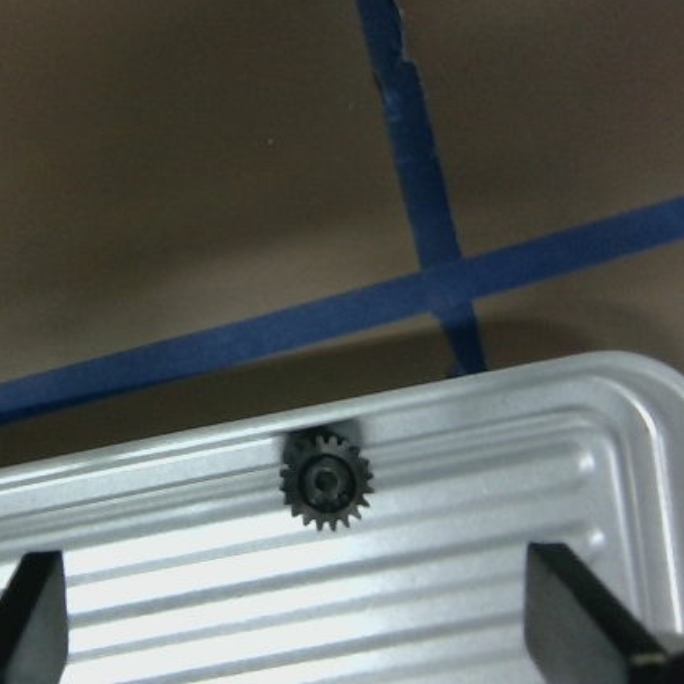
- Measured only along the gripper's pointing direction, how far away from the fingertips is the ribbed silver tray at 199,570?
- Approximately 0.025 meters
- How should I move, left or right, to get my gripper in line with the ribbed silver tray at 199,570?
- Left
